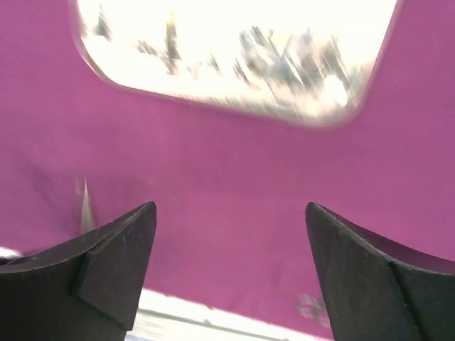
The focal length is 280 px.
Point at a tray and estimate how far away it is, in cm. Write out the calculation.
Pixel: (234, 57)
Edges: (89, 62), (375, 62)
Size in pixels = 375 - 89 = 286 px
Actual size ≈ 25.0 cm
Depth = focal length × actual size / size in pixels = 280 × 25.0 / 286 = 24.5 cm
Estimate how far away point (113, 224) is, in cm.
10.8
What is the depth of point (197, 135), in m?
0.272
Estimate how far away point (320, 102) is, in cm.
23.3
